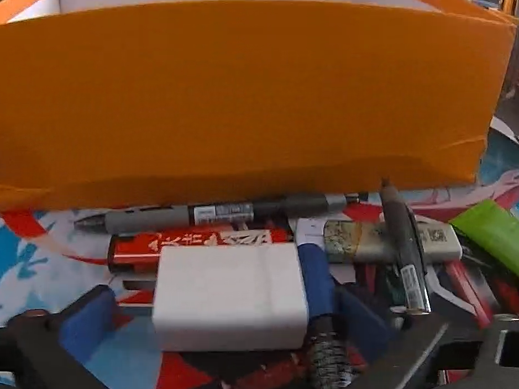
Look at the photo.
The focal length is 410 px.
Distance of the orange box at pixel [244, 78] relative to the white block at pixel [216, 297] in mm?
89

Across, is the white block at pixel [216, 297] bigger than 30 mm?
yes

